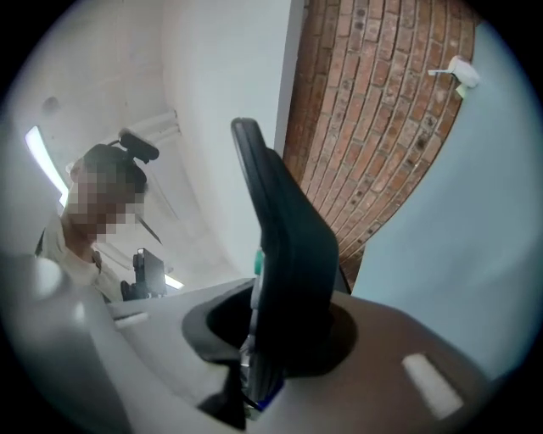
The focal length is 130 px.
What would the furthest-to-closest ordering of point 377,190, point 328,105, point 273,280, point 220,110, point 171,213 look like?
1. point 171,213
2. point 220,110
3. point 377,190
4. point 328,105
5. point 273,280

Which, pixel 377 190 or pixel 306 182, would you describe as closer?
pixel 377 190

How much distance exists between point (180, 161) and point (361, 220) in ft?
7.240

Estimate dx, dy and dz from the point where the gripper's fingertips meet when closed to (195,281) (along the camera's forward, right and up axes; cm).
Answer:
(315.0, -230.9, -195.0)

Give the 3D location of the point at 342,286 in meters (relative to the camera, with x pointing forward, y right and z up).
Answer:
(0.663, 0.417, -0.429)

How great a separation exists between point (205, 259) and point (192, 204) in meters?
1.886

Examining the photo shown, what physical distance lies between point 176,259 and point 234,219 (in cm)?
212.7

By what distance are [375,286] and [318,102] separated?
789 mm

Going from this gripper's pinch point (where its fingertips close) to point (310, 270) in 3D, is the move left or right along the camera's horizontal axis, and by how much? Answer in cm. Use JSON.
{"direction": "right", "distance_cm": 2.6}

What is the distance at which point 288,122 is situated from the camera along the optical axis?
593mm

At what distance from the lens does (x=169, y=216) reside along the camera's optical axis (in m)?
1.828

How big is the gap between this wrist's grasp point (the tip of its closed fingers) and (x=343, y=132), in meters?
0.640

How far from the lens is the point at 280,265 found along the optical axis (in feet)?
0.200

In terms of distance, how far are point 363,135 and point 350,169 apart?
16.6 centimetres

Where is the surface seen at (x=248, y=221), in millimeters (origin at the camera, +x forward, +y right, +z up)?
(1249, -245, -65)

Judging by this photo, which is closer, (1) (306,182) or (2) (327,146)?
(2) (327,146)

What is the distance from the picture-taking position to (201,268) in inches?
129.03

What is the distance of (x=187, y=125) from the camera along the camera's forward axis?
97.1 centimetres

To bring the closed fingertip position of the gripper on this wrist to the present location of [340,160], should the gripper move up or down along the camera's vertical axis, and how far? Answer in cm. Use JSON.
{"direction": "up", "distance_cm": 31.6}

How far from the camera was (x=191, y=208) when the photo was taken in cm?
213.3

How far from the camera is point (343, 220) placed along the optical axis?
2.378 feet

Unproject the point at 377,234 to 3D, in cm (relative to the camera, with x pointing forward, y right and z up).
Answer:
(58.9, 57.0, -10.6)

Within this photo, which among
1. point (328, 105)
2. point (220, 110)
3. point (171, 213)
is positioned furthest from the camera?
point (171, 213)

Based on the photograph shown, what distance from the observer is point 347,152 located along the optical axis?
0.510m

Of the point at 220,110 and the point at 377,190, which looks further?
the point at 220,110

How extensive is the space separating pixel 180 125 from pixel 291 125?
1.311 metres

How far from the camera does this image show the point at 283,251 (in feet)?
0.200
